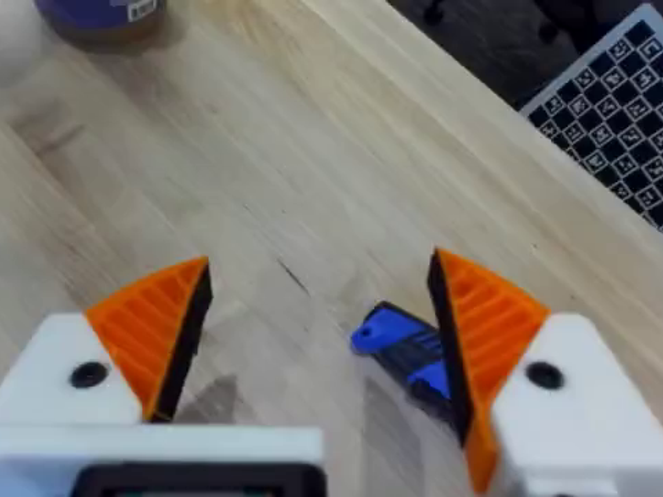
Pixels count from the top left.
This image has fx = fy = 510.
(1) Between pixel (323, 260) and pixel (656, 206), what's closest to the camera?
Solution: Pixel (323, 260) is closer to the camera.
(2) Between pixel (336, 450) and the checkerboard sheet near (642, 102), what's closest to the camera?
Solution: Pixel (336, 450) is closer to the camera.
(3) Between pixel (381, 456) and pixel (332, 218), what's closest to the camera?
Solution: Pixel (381, 456) is closer to the camera.
